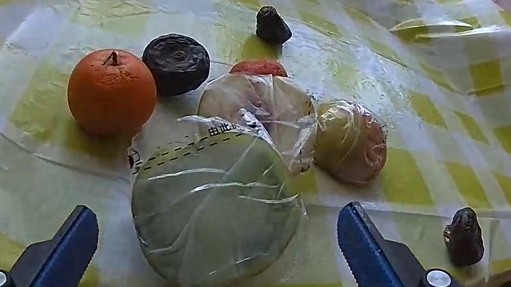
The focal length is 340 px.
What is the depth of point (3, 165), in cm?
12.3
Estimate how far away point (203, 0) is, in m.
0.33
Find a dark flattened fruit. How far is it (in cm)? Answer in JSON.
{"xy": [176, 64], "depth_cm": 19.5}
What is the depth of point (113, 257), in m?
0.12
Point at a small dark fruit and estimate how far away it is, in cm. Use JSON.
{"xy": [272, 24], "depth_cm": 28.8}
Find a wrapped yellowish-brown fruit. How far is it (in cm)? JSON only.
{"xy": [352, 148], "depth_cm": 19.6}
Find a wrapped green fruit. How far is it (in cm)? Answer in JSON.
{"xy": [215, 218], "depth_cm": 11.7}
